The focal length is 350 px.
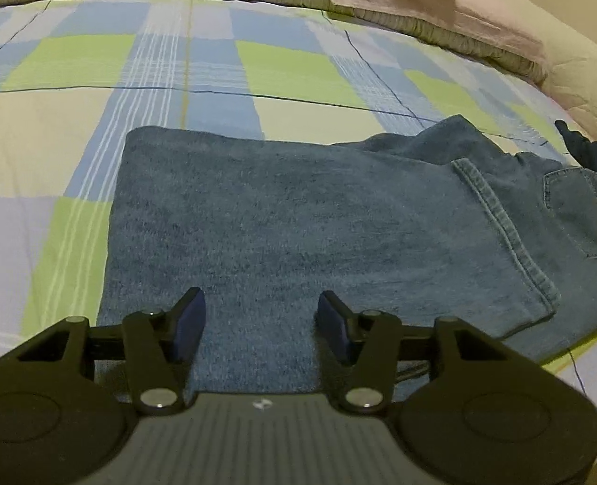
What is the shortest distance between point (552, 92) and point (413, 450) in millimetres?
1248

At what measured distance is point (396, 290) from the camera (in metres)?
0.197

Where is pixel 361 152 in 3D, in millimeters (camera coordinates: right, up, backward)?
(52, 72, -279)

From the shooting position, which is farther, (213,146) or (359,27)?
(359,27)

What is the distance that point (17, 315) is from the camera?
13.7 centimetres

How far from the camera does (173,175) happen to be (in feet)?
0.684

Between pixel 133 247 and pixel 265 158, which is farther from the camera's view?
pixel 265 158

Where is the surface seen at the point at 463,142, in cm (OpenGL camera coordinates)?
(17.3, 9.9, -33.0)

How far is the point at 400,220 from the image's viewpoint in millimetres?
239

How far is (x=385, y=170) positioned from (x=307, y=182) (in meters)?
0.074

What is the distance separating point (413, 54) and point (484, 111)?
0.197 m

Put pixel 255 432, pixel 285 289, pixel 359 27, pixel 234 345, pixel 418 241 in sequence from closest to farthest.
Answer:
pixel 255 432, pixel 234 345, pixel 285 289, pixel 418 241, pixel 359 27

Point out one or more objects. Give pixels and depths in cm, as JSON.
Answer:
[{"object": "checked bedspread", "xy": [33, 137], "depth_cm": 22.2}]

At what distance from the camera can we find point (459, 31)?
72.0 centimetres

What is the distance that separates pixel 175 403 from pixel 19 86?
39.3 cm

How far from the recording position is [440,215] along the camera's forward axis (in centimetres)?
25.9

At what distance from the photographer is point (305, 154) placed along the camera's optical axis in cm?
25.4

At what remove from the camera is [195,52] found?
392 mm
